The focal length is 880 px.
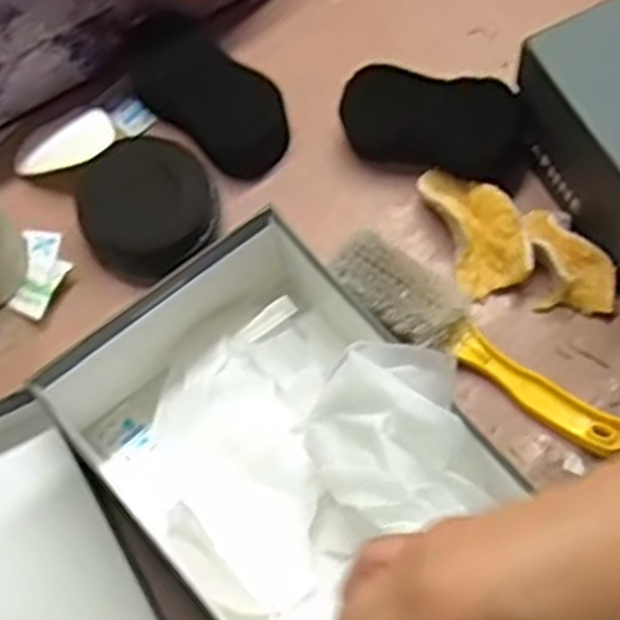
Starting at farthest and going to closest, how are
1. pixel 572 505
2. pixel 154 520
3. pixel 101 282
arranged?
1. pixel 101 282
2. pixel 154 520
3. pixel 572 505

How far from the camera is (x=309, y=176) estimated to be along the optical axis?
65.2cm

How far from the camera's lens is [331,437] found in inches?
19.76

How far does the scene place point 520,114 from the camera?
617 millimetres

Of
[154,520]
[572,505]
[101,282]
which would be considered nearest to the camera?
[572,505]

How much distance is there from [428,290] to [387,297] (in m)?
0.027

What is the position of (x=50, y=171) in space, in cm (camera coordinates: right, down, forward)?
(-17.6, -9.0, 65.8)

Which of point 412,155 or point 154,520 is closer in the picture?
point 154,520

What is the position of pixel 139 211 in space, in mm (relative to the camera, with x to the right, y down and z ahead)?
(-111, -61, 622)

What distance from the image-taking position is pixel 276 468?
54.0cm

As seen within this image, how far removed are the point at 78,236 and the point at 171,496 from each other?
208 mm

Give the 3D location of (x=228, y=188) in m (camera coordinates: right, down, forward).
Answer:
(-0.056, -0.082, 0.658)

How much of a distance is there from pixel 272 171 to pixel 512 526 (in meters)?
0.423

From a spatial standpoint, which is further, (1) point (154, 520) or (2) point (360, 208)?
(2) point (360, 208)

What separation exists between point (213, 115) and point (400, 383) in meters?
0.282

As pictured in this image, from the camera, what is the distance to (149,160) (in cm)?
62.5

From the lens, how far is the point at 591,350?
585 mm

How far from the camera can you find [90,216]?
0.625 meters

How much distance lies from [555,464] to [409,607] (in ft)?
1.014

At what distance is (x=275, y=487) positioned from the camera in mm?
535

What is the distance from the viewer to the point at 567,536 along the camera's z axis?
265mm

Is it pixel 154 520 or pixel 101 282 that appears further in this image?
pixel 101 282

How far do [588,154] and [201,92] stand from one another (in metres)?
0.273
